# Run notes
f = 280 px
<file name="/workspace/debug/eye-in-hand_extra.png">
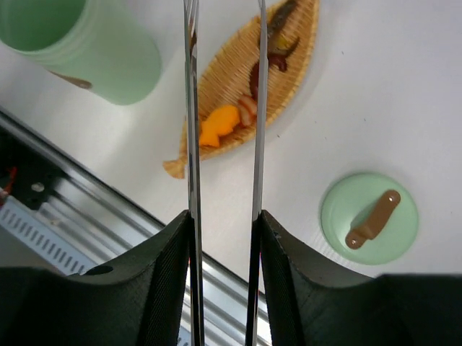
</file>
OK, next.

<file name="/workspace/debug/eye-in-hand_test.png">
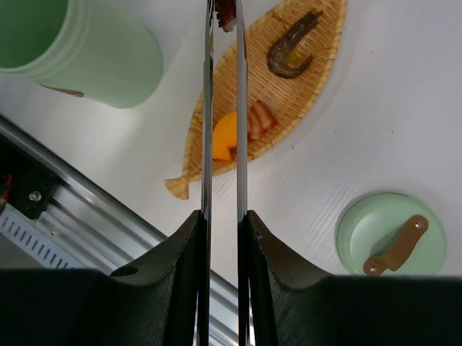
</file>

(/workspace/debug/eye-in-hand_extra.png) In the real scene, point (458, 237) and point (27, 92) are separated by 609 millimeters, point to point.
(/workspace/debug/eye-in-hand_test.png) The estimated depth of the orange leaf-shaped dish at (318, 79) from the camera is 288 millimeters.
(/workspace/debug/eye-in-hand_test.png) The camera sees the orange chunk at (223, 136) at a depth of 303 millimeters.
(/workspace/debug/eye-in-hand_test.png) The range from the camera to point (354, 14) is 304 millimeters.
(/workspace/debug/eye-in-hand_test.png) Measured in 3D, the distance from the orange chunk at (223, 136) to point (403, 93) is 199 millimeters.
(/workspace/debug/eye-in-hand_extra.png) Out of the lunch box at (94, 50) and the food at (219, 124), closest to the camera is the lunch box.
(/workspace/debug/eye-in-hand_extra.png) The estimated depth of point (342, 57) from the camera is 354 millimeters.
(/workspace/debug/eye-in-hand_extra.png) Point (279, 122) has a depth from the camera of 362 millimeters.
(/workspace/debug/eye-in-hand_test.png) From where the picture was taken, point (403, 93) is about 302 millimeters away.
